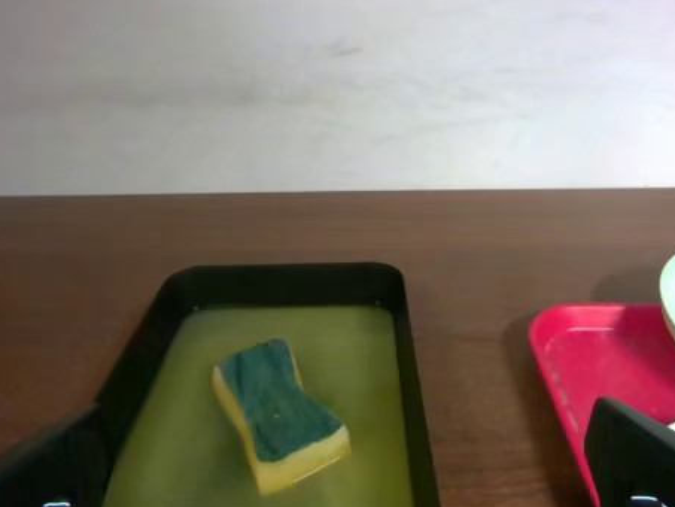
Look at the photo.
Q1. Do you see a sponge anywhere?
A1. Yes.

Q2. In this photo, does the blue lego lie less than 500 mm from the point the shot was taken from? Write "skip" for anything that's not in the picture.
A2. skip

